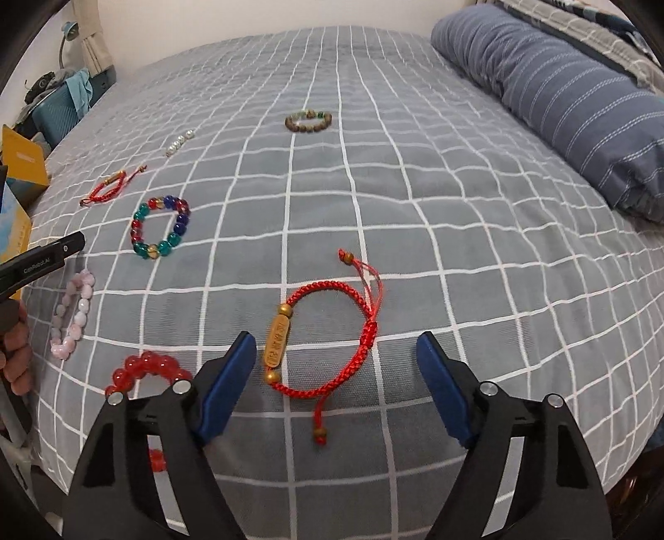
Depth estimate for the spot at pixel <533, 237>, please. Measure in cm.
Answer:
Estimated at 17.4 centimeters.
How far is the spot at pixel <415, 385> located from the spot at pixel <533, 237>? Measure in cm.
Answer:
Somewhere around 16.5 centimeters.
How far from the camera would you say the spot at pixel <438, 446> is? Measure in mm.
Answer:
Approximately 98 millimeters.
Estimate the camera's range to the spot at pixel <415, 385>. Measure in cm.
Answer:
That's 11.8 centimeters.
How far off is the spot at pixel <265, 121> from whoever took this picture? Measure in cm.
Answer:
Maybe 26.6 centimeters.
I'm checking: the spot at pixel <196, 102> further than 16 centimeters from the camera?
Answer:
yes
